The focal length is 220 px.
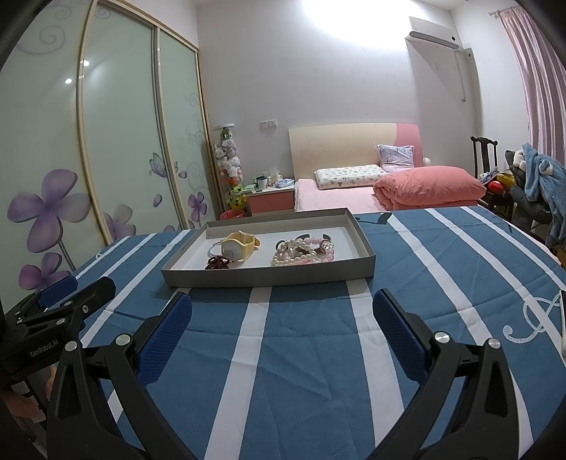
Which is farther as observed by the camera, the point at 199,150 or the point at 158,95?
the point at 199,150

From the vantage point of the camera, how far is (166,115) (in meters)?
1.356

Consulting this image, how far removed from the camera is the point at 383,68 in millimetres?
1667

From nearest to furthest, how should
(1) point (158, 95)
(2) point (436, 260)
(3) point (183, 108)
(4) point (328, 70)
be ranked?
(2) point (436, 260) < (1) point (158, 95) < (3) point (183, 108) < (4) point (328, 70)

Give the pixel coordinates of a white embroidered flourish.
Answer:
[531,324]

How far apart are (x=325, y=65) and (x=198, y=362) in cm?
244.6

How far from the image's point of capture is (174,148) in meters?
1.501

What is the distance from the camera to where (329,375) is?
0.520ft

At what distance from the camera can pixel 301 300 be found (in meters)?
0.258

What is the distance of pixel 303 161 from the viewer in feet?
6.936

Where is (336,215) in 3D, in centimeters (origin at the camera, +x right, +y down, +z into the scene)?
(11.3, -3.0, 44.9)

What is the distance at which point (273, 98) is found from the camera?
1939mm

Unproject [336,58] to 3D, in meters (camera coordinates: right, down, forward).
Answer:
(0.558, -1.768, 1.691)

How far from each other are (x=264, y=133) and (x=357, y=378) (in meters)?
2.254

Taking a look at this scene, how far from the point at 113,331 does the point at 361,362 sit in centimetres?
32.1

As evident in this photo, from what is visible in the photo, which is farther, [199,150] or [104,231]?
[199,150]

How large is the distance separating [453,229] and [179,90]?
6.931 feet

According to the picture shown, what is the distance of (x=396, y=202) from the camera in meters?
1.135
